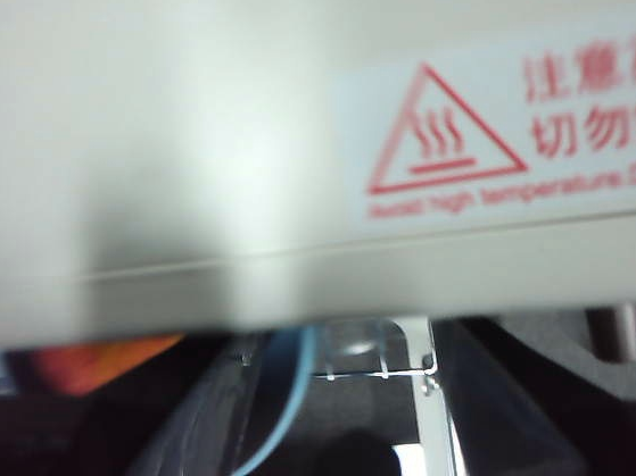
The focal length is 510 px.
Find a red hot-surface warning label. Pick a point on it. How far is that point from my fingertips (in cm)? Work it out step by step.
Where the fingertips would meet: pixel (352, 300), depth ≈ 13.4 cm
Red hot-surface warning label: pixel (526, 123), depth ≈ 6.9 cm
Forward = object depth − fingertip depth = 6.9 − 13.4 = -6.5 cm
Right of the fingertips ≈ 2.3 cm
Down from the fingertips ≈ -3.6 cm
Total distance = √(forward² + right² + down²) = √((-6.5)² + 2.3² + (-3.6)²) = 7.8 cm
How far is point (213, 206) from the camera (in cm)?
8.1
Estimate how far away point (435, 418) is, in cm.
26.3
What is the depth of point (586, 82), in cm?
6.7
